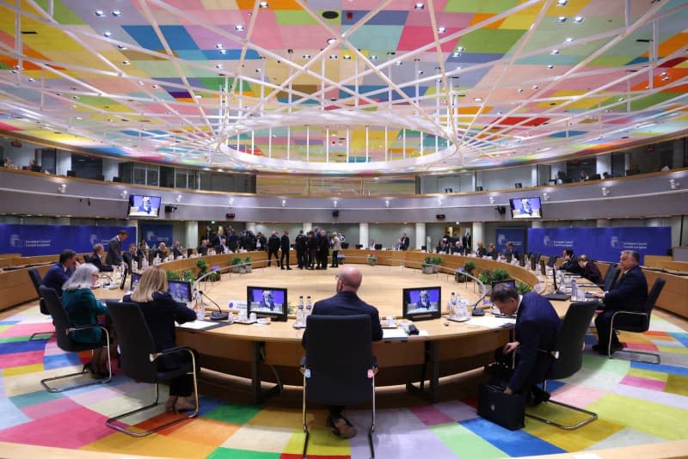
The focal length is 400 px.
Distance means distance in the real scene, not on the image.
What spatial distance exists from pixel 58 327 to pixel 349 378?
11.5 feet

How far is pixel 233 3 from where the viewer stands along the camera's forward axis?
641cm

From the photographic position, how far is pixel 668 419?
375 centimetres

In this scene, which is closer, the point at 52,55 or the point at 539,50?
the point at 539,50

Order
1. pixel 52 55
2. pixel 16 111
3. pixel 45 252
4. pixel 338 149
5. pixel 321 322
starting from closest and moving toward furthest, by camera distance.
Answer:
pixel 321 322
pixel 52 55
pixel 16 111
pixel 45 252
pixel 338 149

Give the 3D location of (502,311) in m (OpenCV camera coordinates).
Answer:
(1.45, 0.75, 3.69)

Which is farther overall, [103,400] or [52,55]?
[52,55]

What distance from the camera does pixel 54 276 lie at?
555cm

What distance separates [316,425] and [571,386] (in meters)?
3.00

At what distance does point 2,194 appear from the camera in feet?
43.9

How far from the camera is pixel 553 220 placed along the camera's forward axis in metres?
19.0

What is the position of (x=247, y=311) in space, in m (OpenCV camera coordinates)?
(-1.16, 0.99, 4.86)

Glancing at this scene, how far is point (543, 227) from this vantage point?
19797 mm

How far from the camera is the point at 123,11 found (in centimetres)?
672

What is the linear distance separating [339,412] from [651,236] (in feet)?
49.5

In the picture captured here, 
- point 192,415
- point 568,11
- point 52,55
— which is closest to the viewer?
point 192,415

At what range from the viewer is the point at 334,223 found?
24.8m

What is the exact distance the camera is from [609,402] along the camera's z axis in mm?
4156

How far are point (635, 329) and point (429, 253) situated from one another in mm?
12345

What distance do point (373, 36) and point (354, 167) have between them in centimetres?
1053

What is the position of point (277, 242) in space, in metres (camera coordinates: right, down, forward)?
(-2.90, 0.58, 17.56)

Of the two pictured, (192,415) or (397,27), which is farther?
(397,27)

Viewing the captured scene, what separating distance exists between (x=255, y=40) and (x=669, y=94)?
1110 cm
